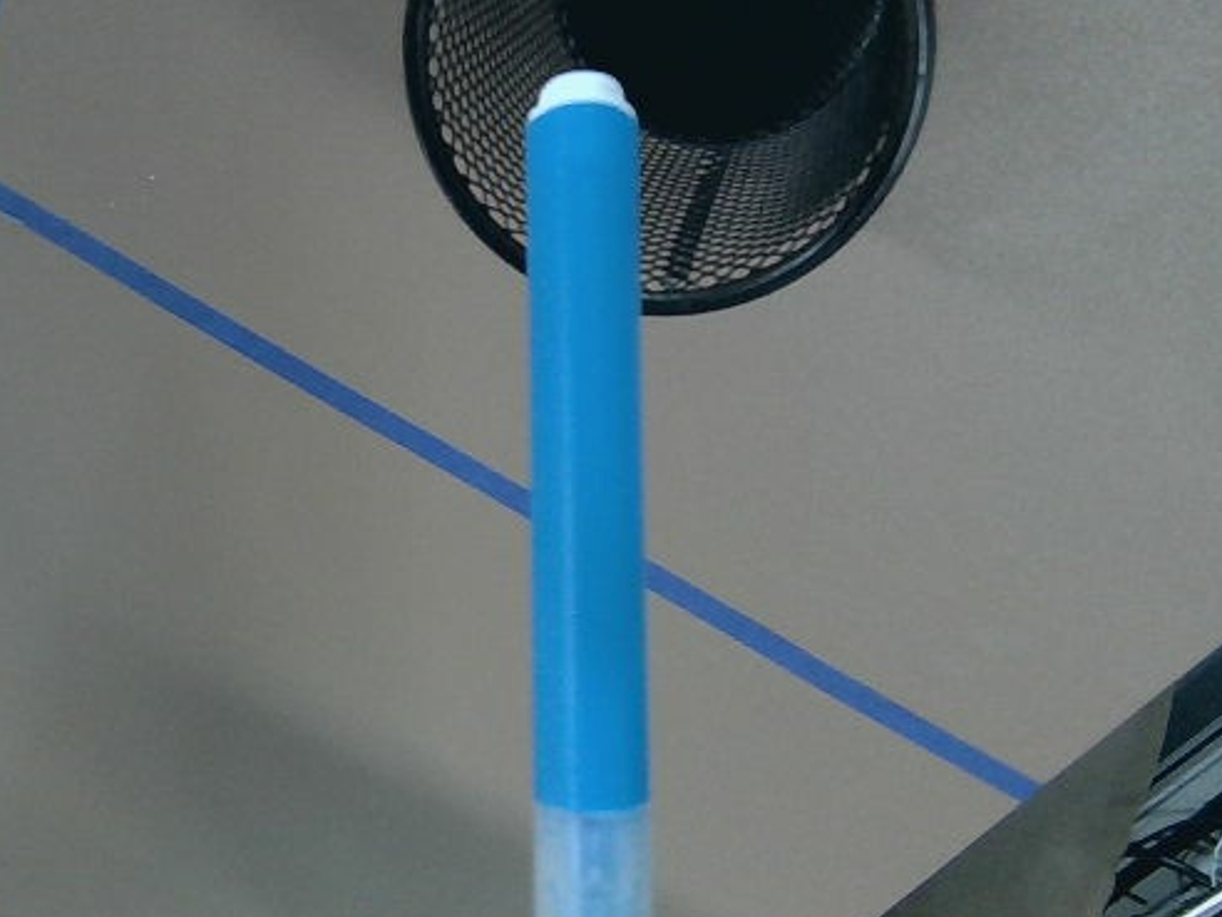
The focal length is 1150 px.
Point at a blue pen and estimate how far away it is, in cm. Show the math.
Pixel: (587, 488)
Edges: (533, 542), (643, 539)
Size in pixels = sqrt((643 - 533)^2 + (542 - 539)^2) = 110 px
Real size ≈ 1.4 cm
Depth = focal length * real size / size in pixels = 1150 * 1.4 / 110 = 14.6 cm
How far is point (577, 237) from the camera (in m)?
0.14
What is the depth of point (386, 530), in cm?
39.8
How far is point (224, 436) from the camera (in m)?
0.40
